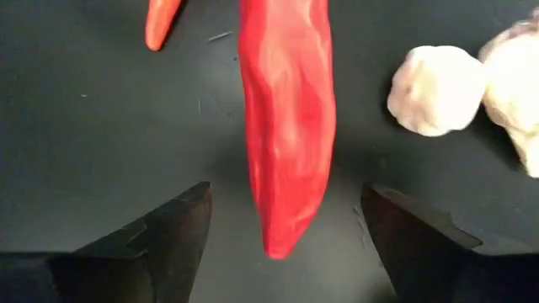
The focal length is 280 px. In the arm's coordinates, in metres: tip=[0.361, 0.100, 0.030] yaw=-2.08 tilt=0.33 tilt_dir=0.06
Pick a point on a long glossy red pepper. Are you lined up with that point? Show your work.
Long glossy red pepper: at (286, 126)
Where the gripper would land: (295, 194)
Error right in the picture ≈ -0.004 m
Error up in the picture ≈ 0.028 m
Picture right, in the arm's axes = (cos(yaw), sin(yaw)) = (cos(-2.08), sin(-2.08)) = (-0.487, -0.873)
Picture up, in the arm's axes = (-sin(yaw), cos(yaw)) = (0.873, -0.487)
Move = error right * picture right + error up * picture up = -0.004 * (-0.487, -0.873) + 0.028 * (0.873, -0.487) = (0.026, -0.010) m
Target = tip + move = (0.361, 0.100) + (0.026, -0.010) = (0.387, 0.090) m
Length of the move = sqrt(0.026^2 + (-0.010)^2) = 0.028 m
Lined up (within 0.02 m)? 0.028 >= 0.02, so no
